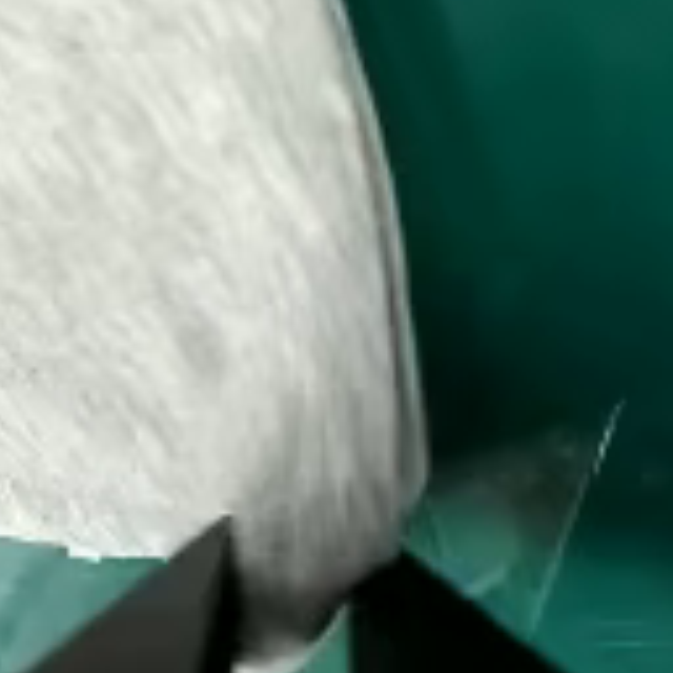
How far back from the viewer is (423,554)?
0.154 metres

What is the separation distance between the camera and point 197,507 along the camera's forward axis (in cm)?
16.5

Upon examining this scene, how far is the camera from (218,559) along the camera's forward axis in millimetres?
148

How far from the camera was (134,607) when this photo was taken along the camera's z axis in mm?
131

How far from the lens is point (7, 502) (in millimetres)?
181

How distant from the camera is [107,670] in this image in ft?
0.378
